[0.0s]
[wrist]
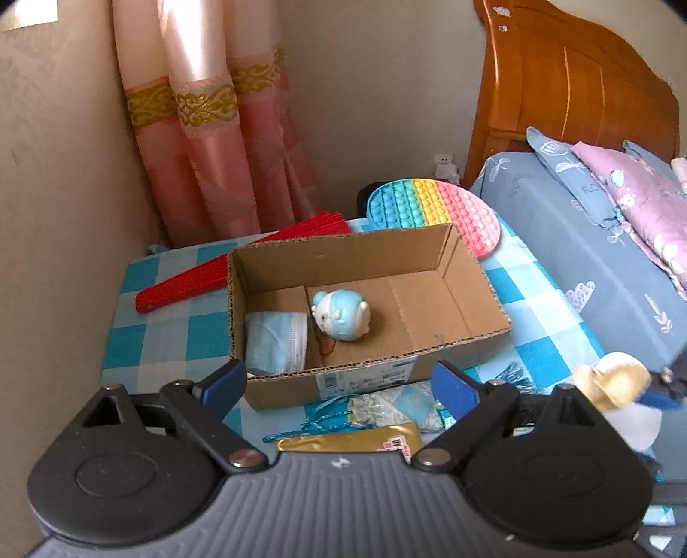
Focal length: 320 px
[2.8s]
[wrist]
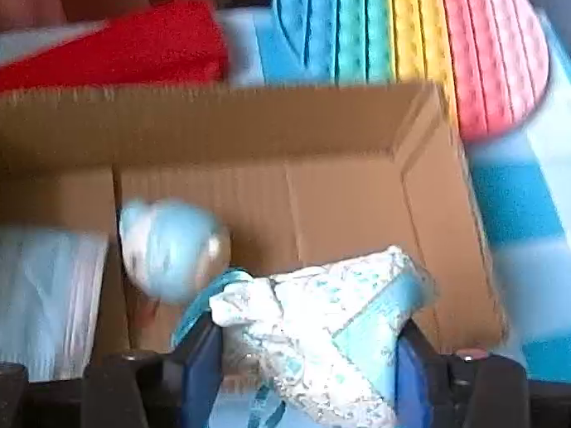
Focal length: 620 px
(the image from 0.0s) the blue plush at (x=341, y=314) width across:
0.052 m.
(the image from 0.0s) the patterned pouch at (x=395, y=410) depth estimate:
0.237 m.
